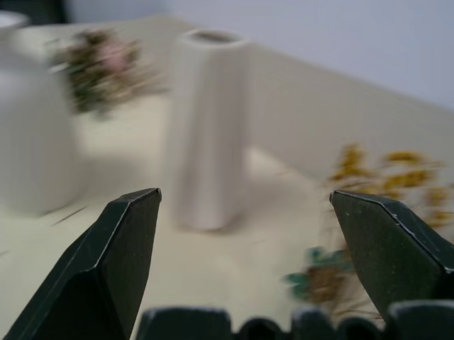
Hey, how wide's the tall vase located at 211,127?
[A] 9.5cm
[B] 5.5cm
B

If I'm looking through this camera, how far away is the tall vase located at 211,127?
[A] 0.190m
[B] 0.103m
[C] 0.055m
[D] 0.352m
A

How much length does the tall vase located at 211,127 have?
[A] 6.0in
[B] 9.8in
A

